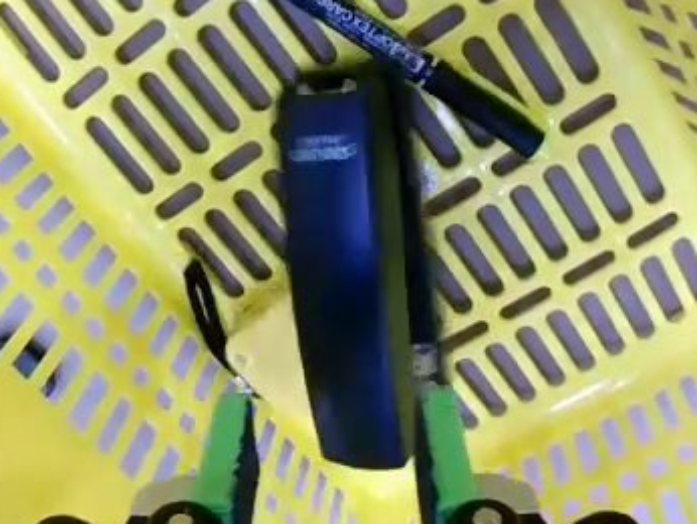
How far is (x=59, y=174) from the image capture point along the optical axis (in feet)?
0.816

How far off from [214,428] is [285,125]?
0.330ft

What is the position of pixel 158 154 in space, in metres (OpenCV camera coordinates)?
(-0.068, -0.038, 0.255)

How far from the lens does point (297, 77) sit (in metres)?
0.227

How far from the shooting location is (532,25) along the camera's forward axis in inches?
8.74

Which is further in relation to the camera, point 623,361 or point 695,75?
point 623,361

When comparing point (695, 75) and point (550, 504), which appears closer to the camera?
point (695, 75)

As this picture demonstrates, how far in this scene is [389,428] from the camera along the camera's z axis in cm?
23.5

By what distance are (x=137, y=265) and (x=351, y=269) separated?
96mm

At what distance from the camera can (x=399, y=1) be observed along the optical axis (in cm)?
22.3

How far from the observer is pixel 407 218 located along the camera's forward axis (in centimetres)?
23.6

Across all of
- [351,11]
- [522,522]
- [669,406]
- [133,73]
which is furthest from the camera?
[669,406]

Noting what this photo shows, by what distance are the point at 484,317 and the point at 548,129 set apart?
0.255 ft

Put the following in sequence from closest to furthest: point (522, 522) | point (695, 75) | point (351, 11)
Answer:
1. point (522, 522)
2. point (695, 75)
3. point (351, 11)

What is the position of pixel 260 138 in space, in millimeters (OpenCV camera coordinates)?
(-30, -42, 247)

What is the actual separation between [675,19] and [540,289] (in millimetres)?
124

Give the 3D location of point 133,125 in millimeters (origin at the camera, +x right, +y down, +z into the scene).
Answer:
(-77, -48, 250)

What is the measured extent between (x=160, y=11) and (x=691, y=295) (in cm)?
22.5

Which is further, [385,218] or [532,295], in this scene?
[532,295]

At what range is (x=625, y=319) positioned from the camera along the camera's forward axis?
0.275m

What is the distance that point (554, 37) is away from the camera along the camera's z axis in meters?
0.224

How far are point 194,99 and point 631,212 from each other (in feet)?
0.529

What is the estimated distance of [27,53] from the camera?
0.778 feet
